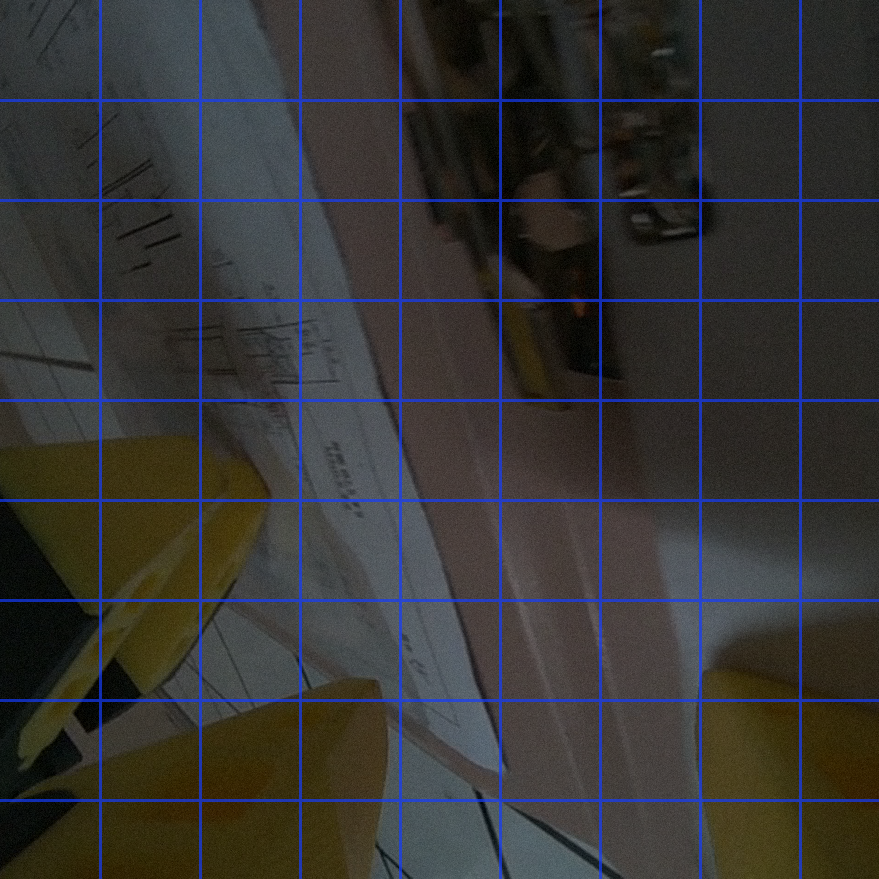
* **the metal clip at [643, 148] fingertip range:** 6.8 centimetres
